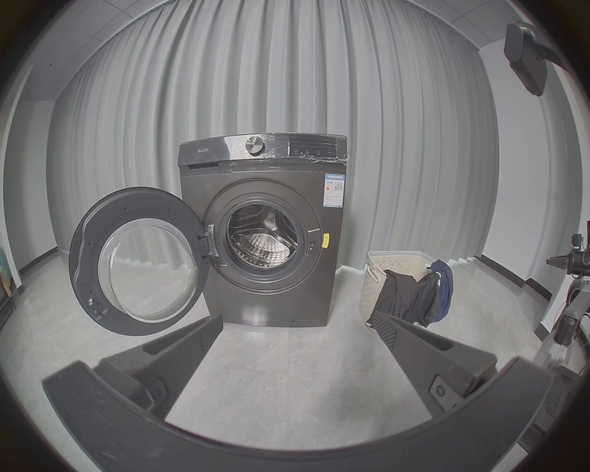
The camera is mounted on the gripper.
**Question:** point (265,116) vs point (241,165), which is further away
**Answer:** point (265,116)

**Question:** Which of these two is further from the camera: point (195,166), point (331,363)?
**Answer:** point (331,363)

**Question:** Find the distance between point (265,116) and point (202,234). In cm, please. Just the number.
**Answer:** 86.8

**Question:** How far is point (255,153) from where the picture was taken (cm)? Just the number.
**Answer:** 45.9

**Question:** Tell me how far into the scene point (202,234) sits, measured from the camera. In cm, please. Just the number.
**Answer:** 51.3

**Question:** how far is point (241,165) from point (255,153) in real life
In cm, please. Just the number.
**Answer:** 6.0

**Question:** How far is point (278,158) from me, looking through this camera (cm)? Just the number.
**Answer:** 46.4

